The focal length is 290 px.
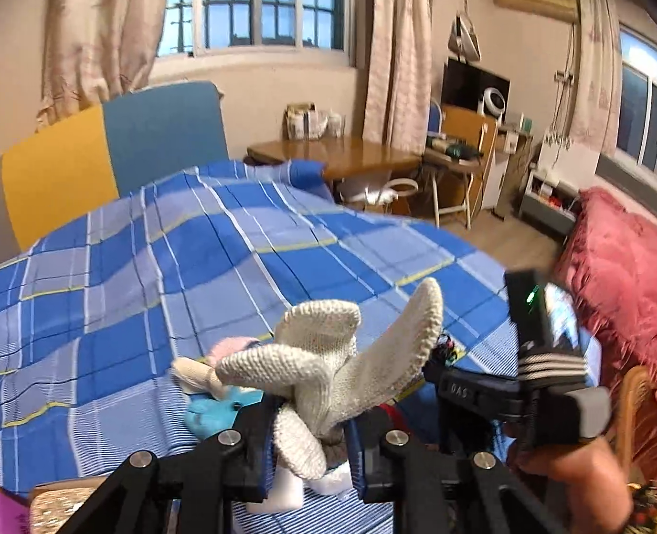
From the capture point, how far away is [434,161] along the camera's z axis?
151.4 centimetres

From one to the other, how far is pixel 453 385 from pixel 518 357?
5.1 centimetres

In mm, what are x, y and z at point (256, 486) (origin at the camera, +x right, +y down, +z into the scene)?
(-17, 52, 54)

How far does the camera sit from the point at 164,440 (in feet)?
0.759

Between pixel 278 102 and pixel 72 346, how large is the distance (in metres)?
1.253

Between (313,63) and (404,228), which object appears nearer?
(404,228)

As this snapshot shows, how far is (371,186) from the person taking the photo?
106.6 cm

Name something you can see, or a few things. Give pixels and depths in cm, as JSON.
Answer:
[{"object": "blue checked bedspread", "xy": [137, 275], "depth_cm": 46.7}]

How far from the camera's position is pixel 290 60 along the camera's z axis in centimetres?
115.4

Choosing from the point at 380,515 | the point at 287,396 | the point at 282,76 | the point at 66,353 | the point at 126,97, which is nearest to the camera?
the point at 287,396

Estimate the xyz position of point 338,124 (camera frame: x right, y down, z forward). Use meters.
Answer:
(0.056, -0.707, 1.336)

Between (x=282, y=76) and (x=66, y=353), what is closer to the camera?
(x=66, y=353)

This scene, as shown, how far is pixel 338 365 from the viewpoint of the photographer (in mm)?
101

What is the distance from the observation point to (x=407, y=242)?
1.927 ft

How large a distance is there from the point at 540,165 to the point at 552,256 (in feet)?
2.845

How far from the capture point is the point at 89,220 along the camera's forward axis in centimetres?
59.1

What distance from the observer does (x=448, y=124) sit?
1.787m

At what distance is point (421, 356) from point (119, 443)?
1.103ft
